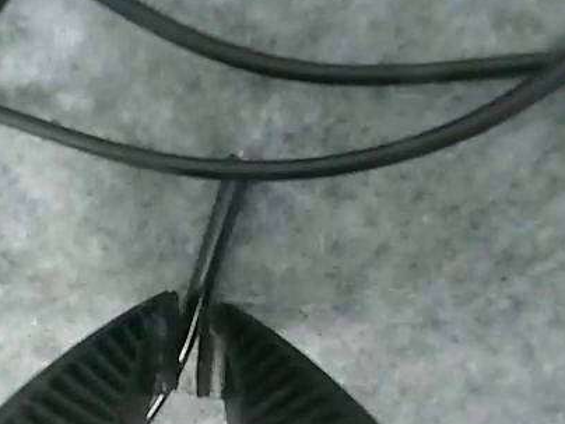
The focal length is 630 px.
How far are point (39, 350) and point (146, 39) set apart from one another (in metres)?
0.074

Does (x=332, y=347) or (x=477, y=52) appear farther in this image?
(x=332, y=347)

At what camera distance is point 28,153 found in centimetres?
12.5

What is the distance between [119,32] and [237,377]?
65mm

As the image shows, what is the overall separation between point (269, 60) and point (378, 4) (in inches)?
0.80

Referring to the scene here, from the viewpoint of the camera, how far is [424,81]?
0.368ft

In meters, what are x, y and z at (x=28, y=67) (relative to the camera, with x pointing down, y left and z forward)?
(-0.028, 0.049, 0.119)

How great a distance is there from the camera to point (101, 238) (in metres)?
0.129

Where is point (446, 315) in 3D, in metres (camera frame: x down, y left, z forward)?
(0.020, -0.032, 0.128)

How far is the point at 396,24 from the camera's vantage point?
109mm

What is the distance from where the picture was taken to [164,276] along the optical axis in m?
0.130

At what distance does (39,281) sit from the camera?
13.4cm

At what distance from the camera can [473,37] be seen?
0.110m

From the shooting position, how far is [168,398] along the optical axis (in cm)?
13.7

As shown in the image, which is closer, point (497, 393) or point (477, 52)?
point (477, 52)

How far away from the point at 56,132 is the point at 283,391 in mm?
64

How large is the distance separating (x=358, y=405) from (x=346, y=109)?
0.049 meters

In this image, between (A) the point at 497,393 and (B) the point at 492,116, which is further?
(A) the point at 497,393

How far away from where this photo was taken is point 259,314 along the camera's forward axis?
0.429 ft

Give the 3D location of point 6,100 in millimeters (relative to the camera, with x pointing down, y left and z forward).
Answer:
(-22, 55, 121)
